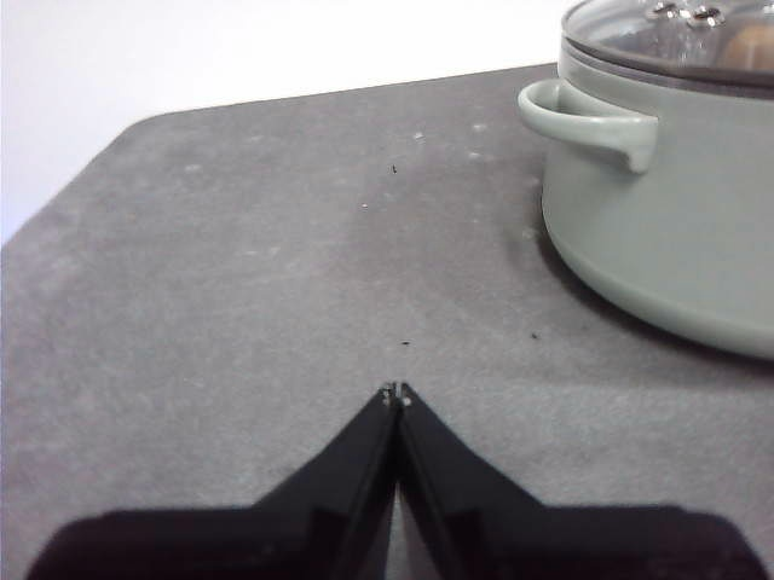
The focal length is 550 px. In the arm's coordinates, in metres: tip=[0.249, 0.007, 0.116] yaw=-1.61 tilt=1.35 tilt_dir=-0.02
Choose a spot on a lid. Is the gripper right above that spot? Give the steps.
Lid: at (686, 48)
Spot straight below the gripper: below the picture
Error right in the picture ~ 0.187 m
Error up in the picture ~ 0.281 m
Picture right, in the arm's axes = (cos(yaw), sin(yaw)) = (cos(-1.61), sin(-1.61)) = (-0.039, -0.999)
Picture up, in the arm's axes = (-sin(yaw), cos(yaw)) = (0.999, -0.039)
Move = error right * picture right + error up * picture up = 0.187 * (-0.039, -0.999) + 0.281 * (0.999, -0.039) = (0.273, -0.198) m
Target = tip + move = (0.249, 0.007) + (0.273, -0.198) = (0.522, -0.191) m
Length of the move = sqrt(0.273**2 + (-0.198)**2) = 0.337 m
Lined up (within 0.02 m)? 0.337 >= 0.02, so no
